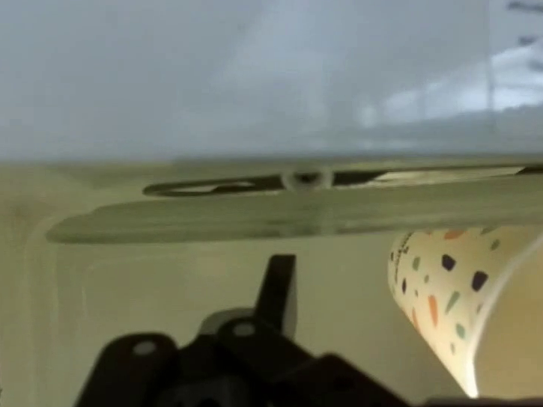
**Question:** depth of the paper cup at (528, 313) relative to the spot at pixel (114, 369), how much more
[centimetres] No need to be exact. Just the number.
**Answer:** 12

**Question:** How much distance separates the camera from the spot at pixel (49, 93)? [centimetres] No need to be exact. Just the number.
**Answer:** 7

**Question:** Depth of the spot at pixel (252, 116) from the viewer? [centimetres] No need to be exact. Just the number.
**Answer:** 8

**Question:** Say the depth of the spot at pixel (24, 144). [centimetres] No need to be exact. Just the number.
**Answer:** 7

